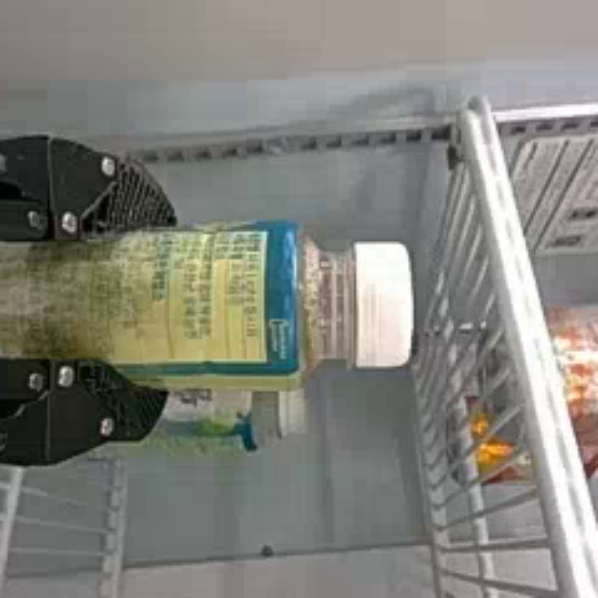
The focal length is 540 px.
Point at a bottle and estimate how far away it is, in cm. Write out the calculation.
Position in the image: (220, 305)
Endpoints: (153, 230), (153, 384)
Size in the image = 384 - 230 = 154 px
Physical size: about 4.5 cm
Depth = focal length * physical size / size in the image = 540 * 4.5 / 154 = 15.8 cm
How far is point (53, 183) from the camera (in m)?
0.129
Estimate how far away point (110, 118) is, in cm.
26.4
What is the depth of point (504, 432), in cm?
25.8
